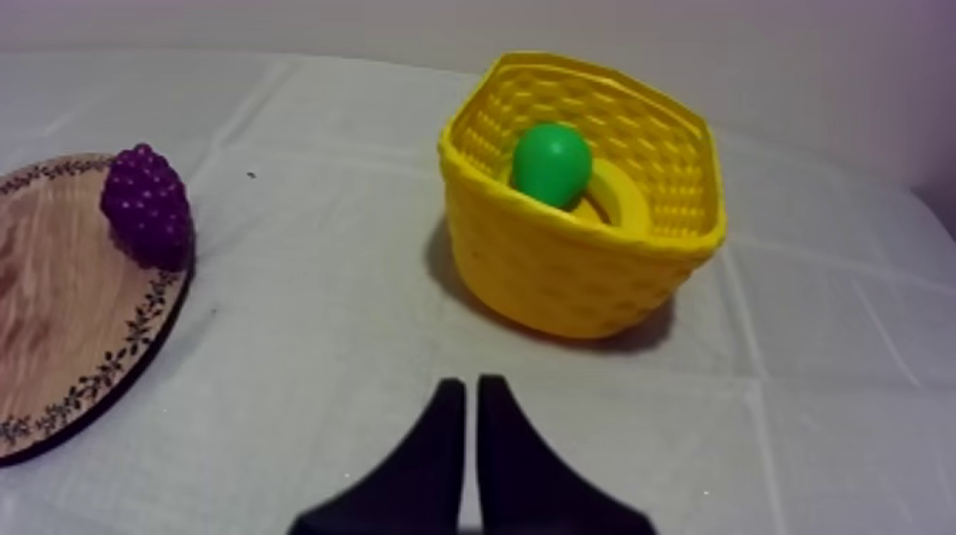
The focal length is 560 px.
(1) For a 0.2 m opening, is the basket narrow enough?
Solution: Yes
(2) Which lies at a shorter distance from the camera: the banana or the board?
Solution: The board
(3) What distance separates the grapes from the camera? Measure in m.
Solution: 0.301 m
